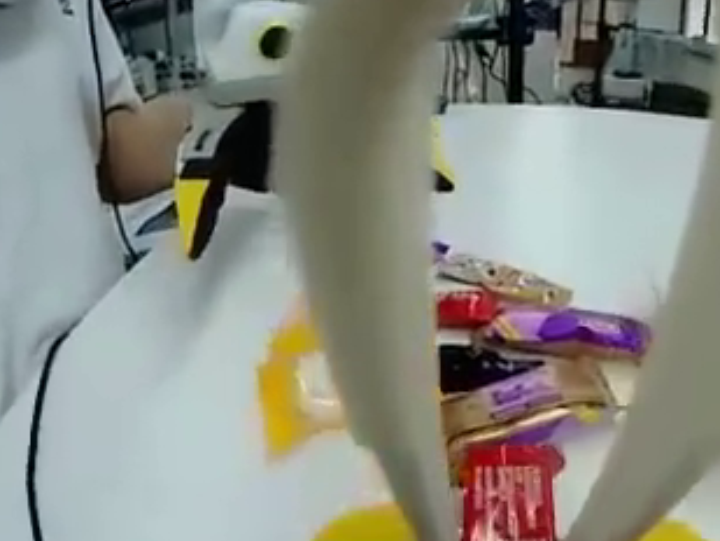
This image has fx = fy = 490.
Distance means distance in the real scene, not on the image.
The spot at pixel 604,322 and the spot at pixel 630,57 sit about 451 cm from each other.
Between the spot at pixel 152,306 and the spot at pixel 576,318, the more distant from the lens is the spot at pixel 152,306.
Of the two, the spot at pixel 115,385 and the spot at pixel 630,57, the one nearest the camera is the spot at pixel 115,385.
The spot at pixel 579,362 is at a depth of 18 cm.
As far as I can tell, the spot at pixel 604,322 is 19 cm from the camera.
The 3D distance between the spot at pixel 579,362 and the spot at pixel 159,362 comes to 21 cm.
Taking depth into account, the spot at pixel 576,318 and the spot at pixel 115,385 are 23 cm apart.
